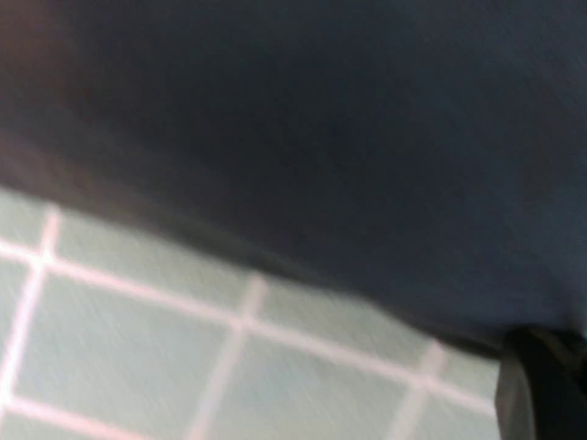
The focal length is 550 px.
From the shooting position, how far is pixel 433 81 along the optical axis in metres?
0.114

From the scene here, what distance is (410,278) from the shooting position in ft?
0.413

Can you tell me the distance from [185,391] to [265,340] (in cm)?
2.3

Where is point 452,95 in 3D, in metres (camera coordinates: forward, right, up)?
(0.114, 0.033, 0.026)

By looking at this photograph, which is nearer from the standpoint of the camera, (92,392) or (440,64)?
(440,64)

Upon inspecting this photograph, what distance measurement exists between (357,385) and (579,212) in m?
0.065

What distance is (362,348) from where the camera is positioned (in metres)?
0.130

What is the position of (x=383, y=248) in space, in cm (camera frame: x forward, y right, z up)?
(12.4, 2.0, -0.6)

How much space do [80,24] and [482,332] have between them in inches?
4.29

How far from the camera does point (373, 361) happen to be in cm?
13.1

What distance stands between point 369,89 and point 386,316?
2.05 inches

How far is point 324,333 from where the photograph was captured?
0.130 m

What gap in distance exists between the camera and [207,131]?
120 millimetres

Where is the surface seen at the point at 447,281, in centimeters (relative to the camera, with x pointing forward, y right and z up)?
(12.5, 3.5, -1.4)

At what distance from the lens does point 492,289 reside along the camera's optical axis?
125 millimetres

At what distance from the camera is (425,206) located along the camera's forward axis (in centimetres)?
12.1

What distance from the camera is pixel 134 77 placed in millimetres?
118

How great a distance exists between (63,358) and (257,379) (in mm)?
45

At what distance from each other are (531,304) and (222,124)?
8.1cm

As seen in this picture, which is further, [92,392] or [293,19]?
[92,392]
